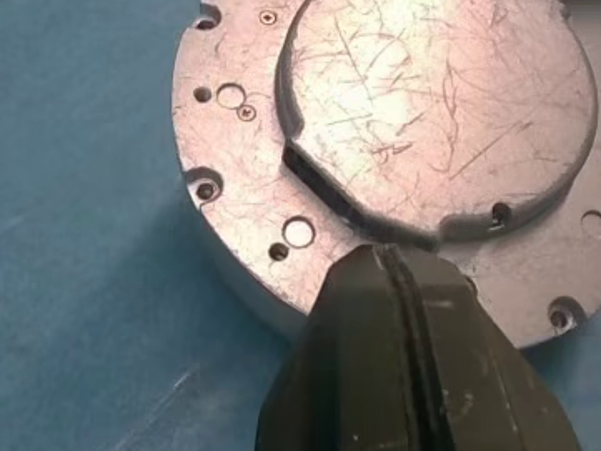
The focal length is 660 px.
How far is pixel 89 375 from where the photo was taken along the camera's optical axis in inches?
5.00

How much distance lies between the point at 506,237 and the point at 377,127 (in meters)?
0.029

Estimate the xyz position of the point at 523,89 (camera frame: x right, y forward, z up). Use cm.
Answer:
(4.2, 12.1, 2.6)

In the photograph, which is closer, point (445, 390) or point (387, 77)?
point (445, 390)

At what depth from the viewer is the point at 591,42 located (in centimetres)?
13.2

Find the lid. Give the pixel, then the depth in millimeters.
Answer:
(438, 104), 117 millimeters

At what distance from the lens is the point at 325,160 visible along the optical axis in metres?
0.111

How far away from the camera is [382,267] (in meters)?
0.083

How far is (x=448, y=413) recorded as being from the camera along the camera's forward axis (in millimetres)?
62

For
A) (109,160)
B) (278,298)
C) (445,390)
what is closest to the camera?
(445,390)

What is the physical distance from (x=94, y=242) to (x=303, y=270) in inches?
2.43

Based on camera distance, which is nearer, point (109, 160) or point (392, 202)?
point (392, 202)

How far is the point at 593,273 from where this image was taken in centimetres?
11.0

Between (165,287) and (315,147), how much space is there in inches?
1.96

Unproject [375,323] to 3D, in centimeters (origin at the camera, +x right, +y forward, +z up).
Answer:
(0.8, 7.2, -1.1)

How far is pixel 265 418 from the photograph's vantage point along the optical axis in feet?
0.231

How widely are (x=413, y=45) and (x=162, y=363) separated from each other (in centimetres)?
7.9

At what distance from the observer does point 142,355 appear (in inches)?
5.12
